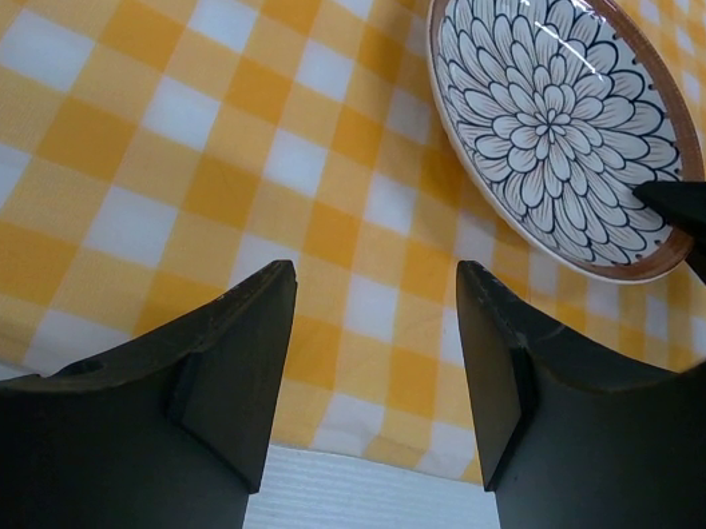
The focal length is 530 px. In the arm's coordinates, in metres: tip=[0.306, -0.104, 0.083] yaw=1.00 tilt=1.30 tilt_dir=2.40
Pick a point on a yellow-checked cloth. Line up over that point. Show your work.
Yellow-checked cloth: pixel (202, 100)
Where the gripper would land: (294, 312)
Gap right in the picture ≈ -0.046 m
Gap up in the picture ≈ 0.082 m
Picture right, in the arm's axes = (cos(yaw), sin(yaw)) = (cos(1.00), sin(1.00)) = (0.540, 0.841)
Picture up, in the arm's axes = (-sin(yaw), cos(yaw)) = (-0.841, 0.540)
Move = gap right × picture right + gap up × picture up = -0.046 × (0.540, 0.841) + 0.082 × (-0.841, 0.540) = (-0.094, 0.006) m
Goal = tip + move = (0.306, -0.104) + (-0.094, 0.006) = (0.212, -0.098) m
Length of the move = √((-0.094)² + 0.006²) = 0.094 m
Lined up to begin with (within 0.02 m)? 0.094 ≥ 0.02, so no
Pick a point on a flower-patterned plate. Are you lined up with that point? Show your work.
Flower-patterned plate: pixel (564, 114)
Where the gripper would land: (294, 312)
Gap right in the picture ≈ 0.165 m
Gap up in the picture ≈ 0.138 m
Picture right, in the arm's axes = (cos(yaw), sin(yaw)) = (cos(1.00), sin(1.00)) = (0.540, 0.841)
Picture up, in the arm's axes = (-sin(yaw), cos(yaw)) = (-0.841, 0.540)
Move = gap right × picture right + gap up × picture up = 0.165 × (0.540, 0.841) + 0.138 × (-0.841, 0.540) = (-0.027, 0.213) m
Goal = tip + move = (0.306, -0.104) + (-0.027, 0.213) = (0.279, 0.109) m
Length of the move = √((-0.027)² + 0.213²) = 0.215 m
Lined up (within 0.02 m)? 0.215 ≥ 0.02, so no
